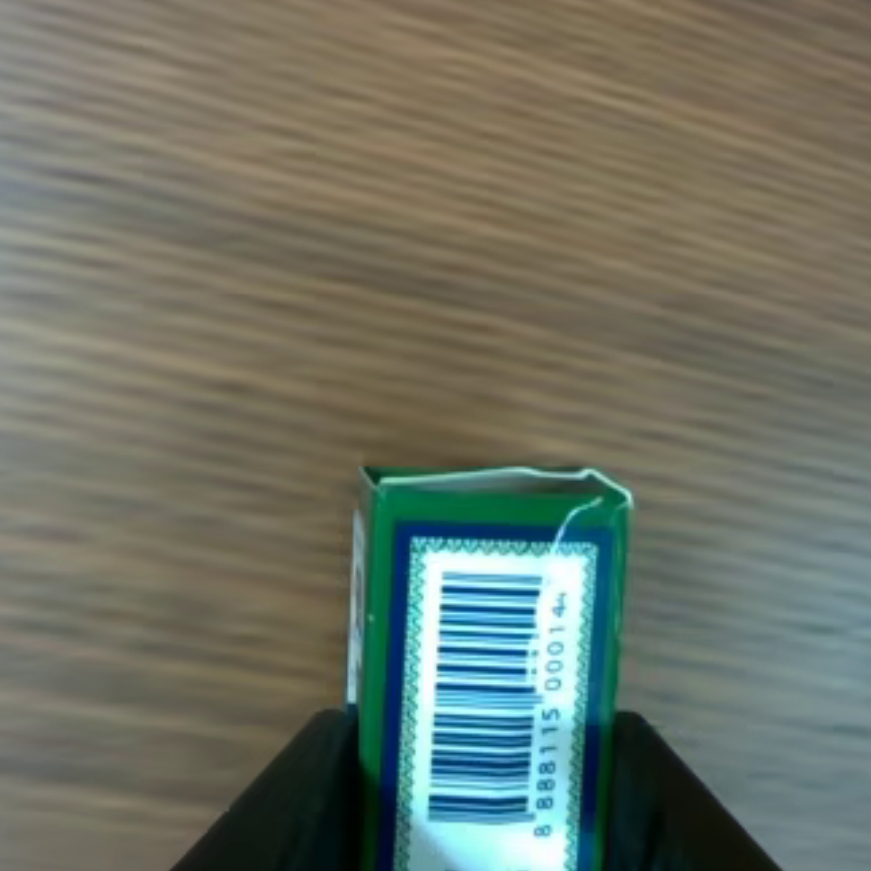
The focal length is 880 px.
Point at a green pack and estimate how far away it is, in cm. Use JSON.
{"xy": [492, 546], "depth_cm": 8.2}
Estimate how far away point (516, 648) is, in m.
0.083
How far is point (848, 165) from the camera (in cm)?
12.3
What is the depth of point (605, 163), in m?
0.116
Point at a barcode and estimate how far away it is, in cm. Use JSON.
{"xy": [484, 688], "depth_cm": 8.3}
